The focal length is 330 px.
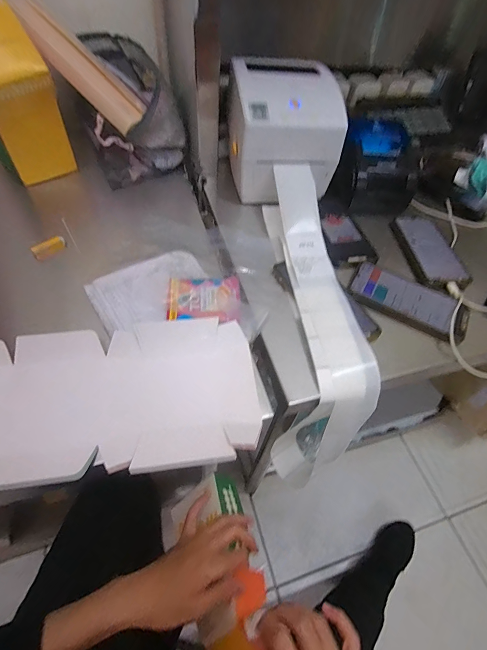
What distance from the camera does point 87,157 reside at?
0.711 m

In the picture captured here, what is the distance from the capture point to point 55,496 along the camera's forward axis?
2.678ft

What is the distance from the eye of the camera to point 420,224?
59.6 centimetres

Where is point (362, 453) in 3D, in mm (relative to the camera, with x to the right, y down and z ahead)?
(438, 473, 1196)

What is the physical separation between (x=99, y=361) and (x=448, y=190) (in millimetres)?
788

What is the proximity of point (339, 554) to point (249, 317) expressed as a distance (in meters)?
0.952

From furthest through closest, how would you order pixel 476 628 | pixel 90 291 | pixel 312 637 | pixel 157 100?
pixel 476 628
pixel 157 100
pixel 90 291
pixel 312 637

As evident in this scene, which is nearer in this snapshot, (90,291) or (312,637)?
(312,637)

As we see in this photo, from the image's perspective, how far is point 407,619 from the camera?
94.2cm

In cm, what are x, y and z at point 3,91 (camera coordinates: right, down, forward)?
(-35.0, -34.0, 47.5)

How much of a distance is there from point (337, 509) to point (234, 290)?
0.983 meters

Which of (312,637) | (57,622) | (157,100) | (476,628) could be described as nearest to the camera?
(312,637)

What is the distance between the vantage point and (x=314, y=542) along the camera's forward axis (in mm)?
1032

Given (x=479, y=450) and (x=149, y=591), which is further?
(x=479, y=450)

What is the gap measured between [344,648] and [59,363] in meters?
0.411

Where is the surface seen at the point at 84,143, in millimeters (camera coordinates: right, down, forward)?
(-340, -390, 700)

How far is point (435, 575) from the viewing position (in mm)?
982

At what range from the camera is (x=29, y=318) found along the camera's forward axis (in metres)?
0.676

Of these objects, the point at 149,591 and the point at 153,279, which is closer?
the point at 149,591

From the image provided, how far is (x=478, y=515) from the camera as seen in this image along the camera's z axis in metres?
1.140

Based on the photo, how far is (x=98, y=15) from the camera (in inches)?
25.39

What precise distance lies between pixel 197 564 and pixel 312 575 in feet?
2.688

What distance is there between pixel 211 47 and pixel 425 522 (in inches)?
54.14
